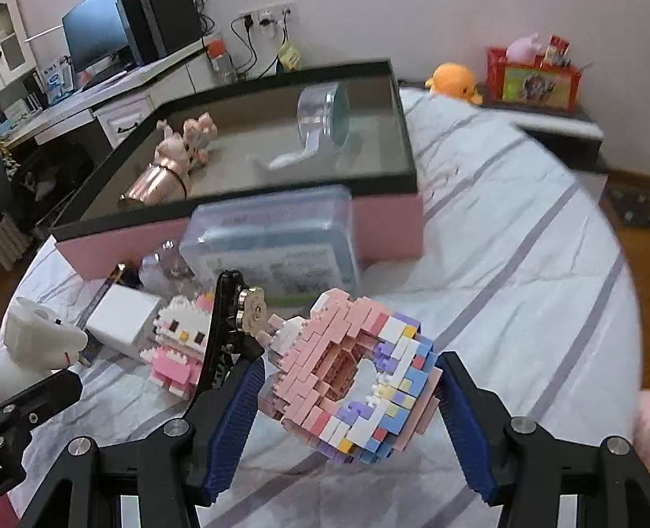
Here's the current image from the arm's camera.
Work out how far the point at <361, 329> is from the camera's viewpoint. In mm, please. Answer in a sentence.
The point at <361, 329> sits 109 millimeters from the camera.
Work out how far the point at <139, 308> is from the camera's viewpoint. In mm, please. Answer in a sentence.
The point at <139, 308> sits 192 millimeters from the camera.
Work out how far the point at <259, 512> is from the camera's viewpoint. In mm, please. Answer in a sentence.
The point at <259, 512> sits 121 millimeters from the camera.
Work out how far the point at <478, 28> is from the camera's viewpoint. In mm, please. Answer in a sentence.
The point at <478, 28> sits 1006 millimeters from the camera.
